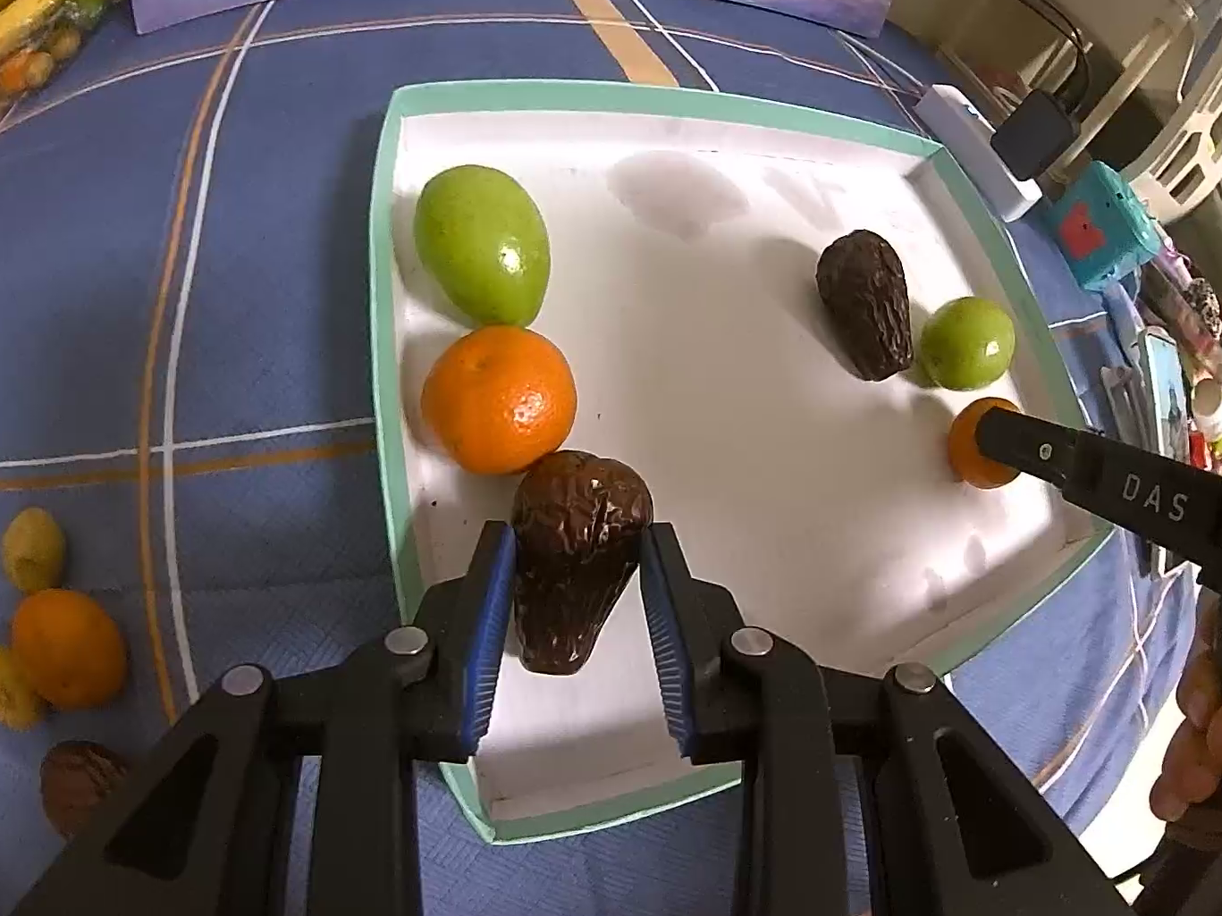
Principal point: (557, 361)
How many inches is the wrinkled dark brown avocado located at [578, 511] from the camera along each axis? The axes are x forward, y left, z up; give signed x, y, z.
(4.5, -0.1, -1.0)
